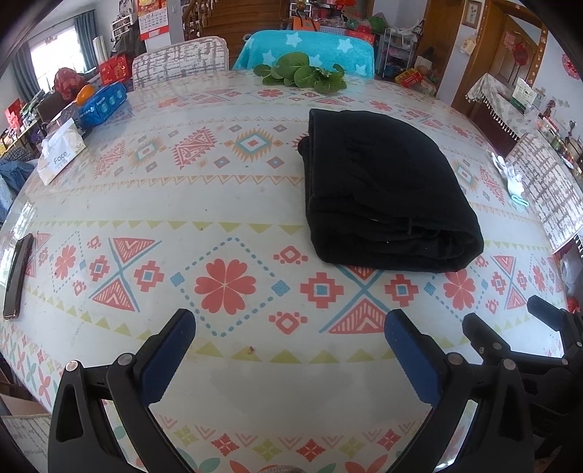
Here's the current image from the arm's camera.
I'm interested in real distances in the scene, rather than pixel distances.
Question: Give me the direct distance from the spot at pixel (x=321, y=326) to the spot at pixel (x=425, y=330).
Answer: 4.1 inches

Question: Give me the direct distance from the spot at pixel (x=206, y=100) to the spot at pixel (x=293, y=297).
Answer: 17.9 inches

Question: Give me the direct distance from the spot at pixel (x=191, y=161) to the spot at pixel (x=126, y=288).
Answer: 7.5 inches

